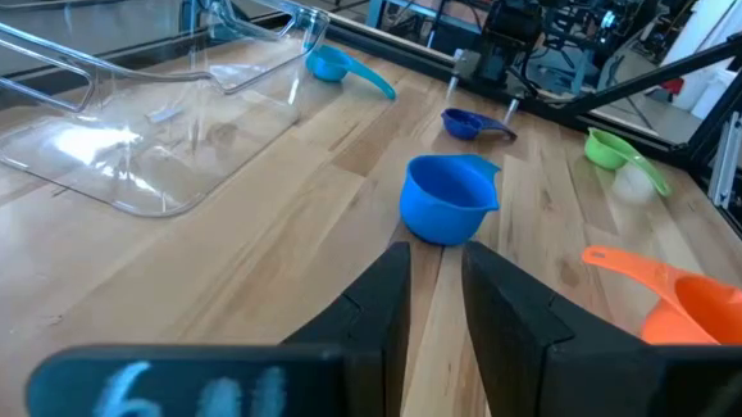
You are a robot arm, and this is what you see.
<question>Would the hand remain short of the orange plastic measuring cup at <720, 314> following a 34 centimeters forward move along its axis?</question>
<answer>no</answer>
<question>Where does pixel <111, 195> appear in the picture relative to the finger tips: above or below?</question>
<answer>above</answer>
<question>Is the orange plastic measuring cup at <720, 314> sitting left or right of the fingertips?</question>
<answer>right</answer>
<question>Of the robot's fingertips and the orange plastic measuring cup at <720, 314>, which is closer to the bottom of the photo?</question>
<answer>the orange plastic measuring cup at <720, 314></answer>
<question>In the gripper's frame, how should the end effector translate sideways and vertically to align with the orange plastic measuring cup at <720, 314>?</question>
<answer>22.6 centimeters right / 13.7 centimeters down</answer>
